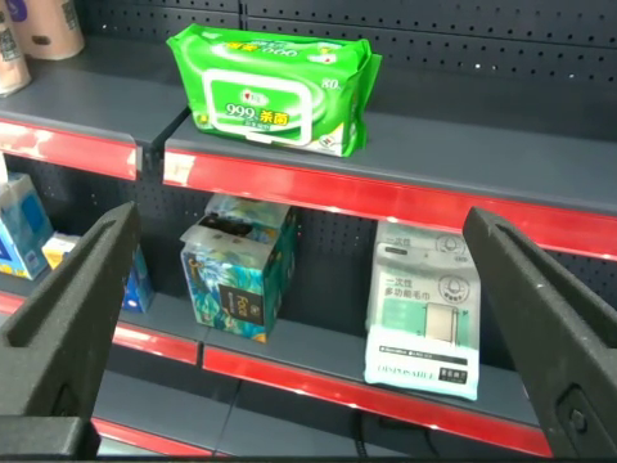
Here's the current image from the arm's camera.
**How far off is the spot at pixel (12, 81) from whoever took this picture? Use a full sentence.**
The spot at pixel (12, 81) lies at roughly 49.3 centimeters from the camera.

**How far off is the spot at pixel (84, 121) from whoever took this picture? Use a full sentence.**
The spot at pixel (84, 121) lies at roughly 44.8 centimeters from the camera.

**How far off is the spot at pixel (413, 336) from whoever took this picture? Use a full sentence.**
The spot at pixel (413, 336) lies at roughly 67.3 centimeters from the camera.

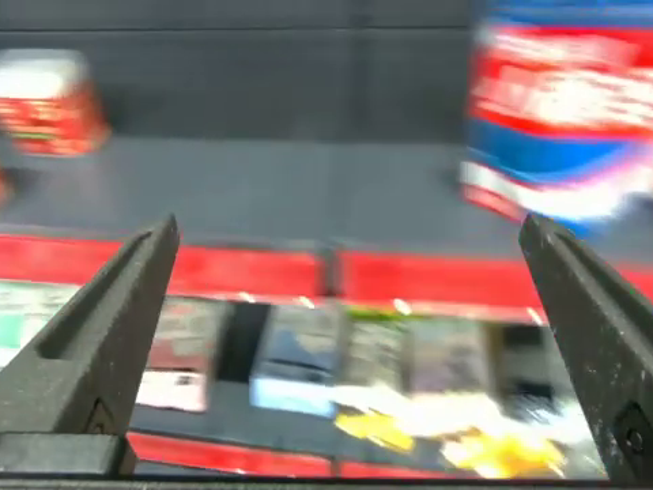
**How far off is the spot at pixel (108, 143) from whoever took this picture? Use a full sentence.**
The spot at pixel (108, 143) lies at roughly 43.5 centimeters from the camera.

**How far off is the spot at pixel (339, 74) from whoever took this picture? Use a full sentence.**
The spot at pixel (339, 74) lies at roughly 52.4 centimeters from the camera.

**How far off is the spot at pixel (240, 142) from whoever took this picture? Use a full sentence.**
The spot at pixel (240, 142) lies at roughly 42.9 centimeters from the camera.

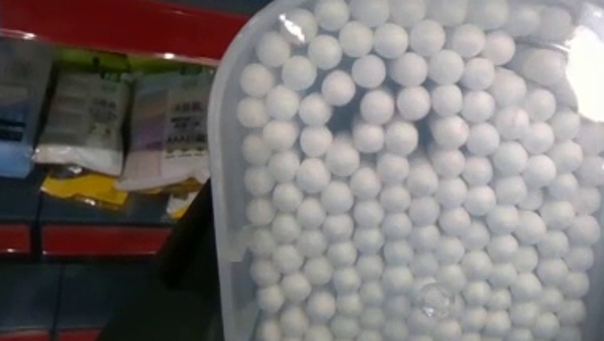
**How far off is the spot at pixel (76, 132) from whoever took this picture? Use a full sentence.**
The spot at pixel (76, 132) lies at roughly 68.4 centimeters from the camera.

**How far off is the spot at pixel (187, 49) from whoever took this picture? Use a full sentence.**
The spot at pixel (187, 49) lies at roughly 37.2 centimeters from the camera.

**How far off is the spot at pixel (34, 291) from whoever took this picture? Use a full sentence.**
The spot at pixel (34, 291) lies at roughly 97.2 centimeters from the camera.

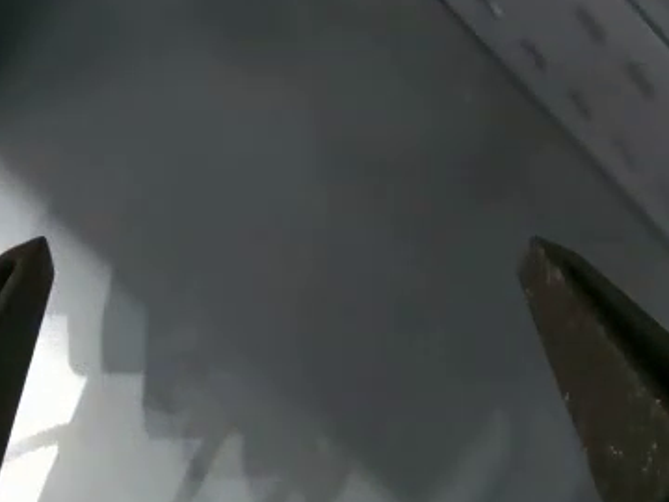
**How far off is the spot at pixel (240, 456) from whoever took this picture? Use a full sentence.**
The spot at pixel (240, 456) lies at roughly 19.2 centimeters from the camera.

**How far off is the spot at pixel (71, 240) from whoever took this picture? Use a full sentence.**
The spot at pixel (71, 240) lies at roughly 17.9 centimeters from the camera.

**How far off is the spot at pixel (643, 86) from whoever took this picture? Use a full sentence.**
The spot at pixel (643, 86) lies at roughly 20.5 centimeters from the camera.

